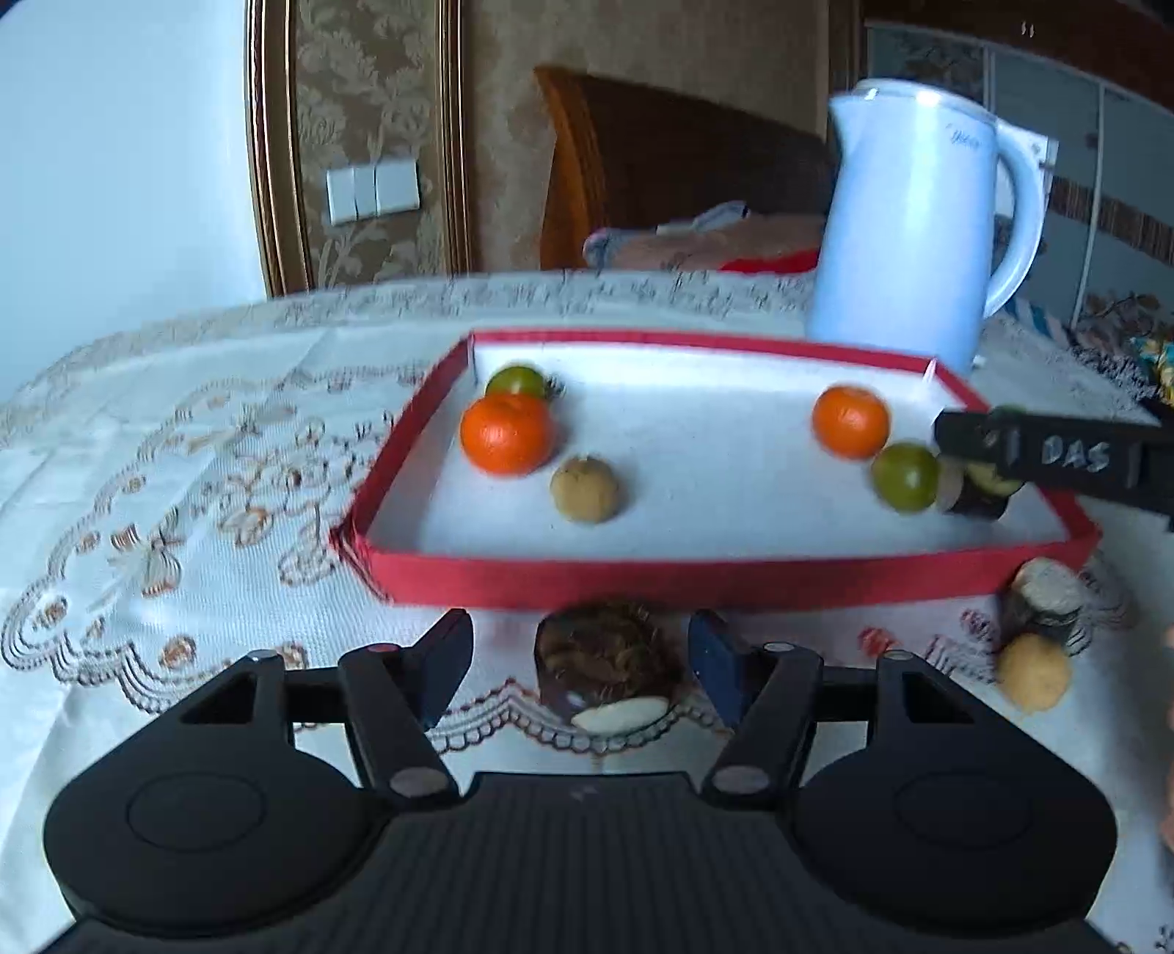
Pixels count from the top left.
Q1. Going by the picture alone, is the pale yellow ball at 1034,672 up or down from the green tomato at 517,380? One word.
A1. down

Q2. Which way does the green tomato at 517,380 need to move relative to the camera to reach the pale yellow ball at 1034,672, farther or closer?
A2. closer

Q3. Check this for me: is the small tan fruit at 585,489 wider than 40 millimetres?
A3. No.

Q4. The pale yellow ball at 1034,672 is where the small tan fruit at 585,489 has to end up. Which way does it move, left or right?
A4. right

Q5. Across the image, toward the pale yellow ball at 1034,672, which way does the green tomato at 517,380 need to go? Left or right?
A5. right

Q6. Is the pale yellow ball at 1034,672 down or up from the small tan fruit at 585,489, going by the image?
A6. down

